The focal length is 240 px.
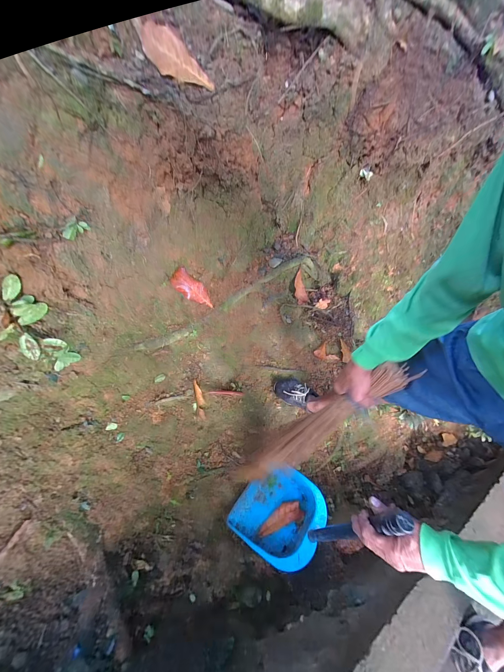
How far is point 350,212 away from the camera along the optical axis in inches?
55.25

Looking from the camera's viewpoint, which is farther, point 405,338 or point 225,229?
point 225,229

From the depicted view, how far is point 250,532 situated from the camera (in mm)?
831

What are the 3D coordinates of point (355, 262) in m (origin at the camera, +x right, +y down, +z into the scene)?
(0.643, -0.455, 1.504)

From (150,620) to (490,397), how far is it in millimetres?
1050

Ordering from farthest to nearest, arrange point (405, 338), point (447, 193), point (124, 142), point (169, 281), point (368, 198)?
point (447, 193)
point (368, 198)
point (169, 281)
point (124, 142)
point (405, 338)

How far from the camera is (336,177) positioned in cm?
126.2

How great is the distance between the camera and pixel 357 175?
1.255 metres

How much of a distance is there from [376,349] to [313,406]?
63.0cm

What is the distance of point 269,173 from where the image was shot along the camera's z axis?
1.128 m

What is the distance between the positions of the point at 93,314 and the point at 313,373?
37.17 inches

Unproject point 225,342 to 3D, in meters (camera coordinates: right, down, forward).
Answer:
(-0.120, 0.028, 1.098)

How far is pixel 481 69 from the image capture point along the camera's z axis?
102.8 cm

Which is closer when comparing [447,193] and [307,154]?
[307,154]

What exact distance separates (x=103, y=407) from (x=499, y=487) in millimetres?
1865

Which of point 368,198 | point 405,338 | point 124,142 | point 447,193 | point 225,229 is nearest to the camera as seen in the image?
point 405,338

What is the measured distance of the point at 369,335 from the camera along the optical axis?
479mm

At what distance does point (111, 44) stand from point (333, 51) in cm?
86.3

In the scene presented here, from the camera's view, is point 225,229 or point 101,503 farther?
point 225,229

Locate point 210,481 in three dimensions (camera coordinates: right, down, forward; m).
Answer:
(-0.159, 0.555, 0.924)

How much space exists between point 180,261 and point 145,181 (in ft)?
1.029

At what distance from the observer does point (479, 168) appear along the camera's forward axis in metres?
1.404

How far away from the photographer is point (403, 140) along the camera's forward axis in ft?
3.585
